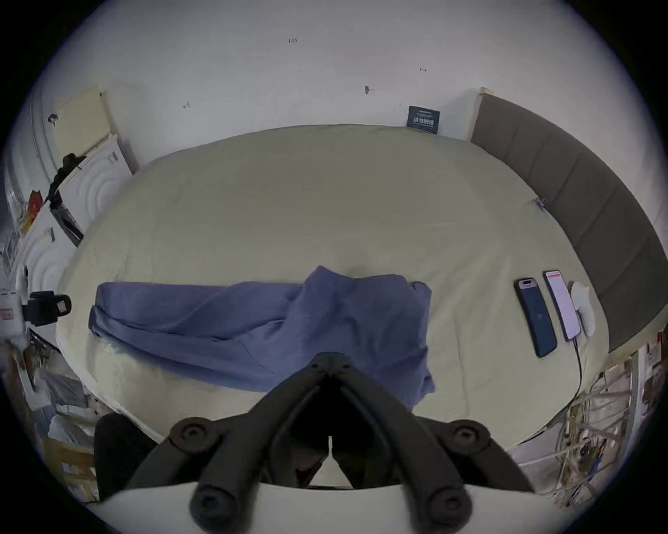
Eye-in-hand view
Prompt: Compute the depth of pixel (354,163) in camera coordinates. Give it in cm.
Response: 49.0 centimeters

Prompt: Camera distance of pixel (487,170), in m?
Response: 0.491 meters

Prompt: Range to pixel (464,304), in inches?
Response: 9.7 inches

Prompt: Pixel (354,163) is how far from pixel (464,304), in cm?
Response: 43.9 centimeters

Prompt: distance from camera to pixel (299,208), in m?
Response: 0.371 meters

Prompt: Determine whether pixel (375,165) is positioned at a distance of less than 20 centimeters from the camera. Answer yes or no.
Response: no

